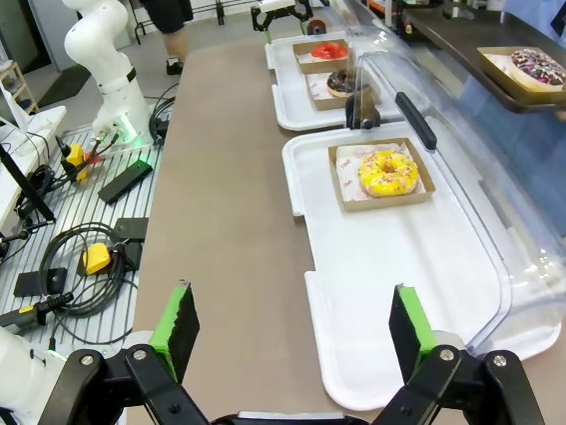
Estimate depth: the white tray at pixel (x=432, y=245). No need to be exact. 46 cm
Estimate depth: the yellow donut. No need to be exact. 53 cm
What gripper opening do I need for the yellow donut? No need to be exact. 9 cm
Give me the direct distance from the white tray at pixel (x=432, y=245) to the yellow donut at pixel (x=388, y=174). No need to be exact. 13 cm
